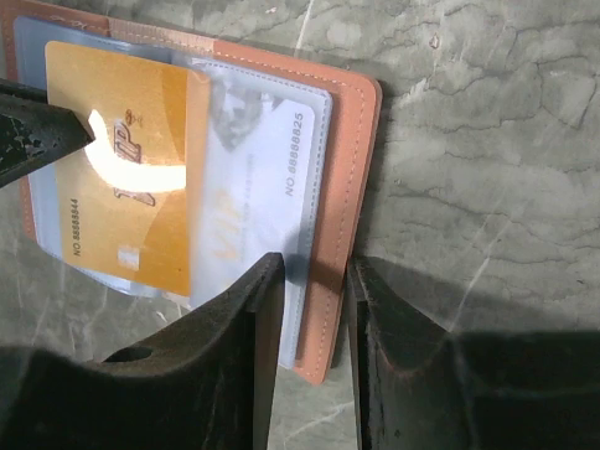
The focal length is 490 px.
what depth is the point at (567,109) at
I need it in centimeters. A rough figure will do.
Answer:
11 cm
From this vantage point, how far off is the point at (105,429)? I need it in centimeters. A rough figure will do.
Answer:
5 cm
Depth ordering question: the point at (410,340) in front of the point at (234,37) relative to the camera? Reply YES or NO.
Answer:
YES
